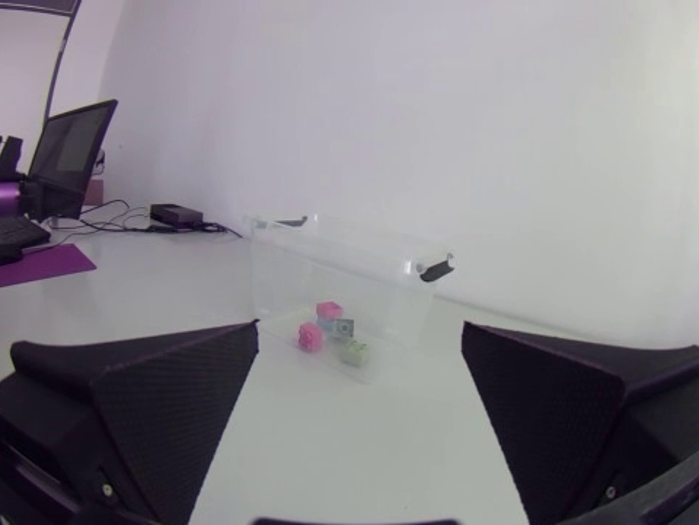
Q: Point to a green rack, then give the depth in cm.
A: I don't see a green rack.
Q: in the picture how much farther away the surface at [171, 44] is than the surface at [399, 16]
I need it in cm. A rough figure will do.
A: 53 centimeters farther.
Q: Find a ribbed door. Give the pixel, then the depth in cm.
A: I can't answer that: there isn't a ribbed door in the photo.
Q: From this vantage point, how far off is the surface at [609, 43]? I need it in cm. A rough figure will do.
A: 48 centimeters from the camera.
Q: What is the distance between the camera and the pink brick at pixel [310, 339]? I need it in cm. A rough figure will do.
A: Roughly 46 centimeters.
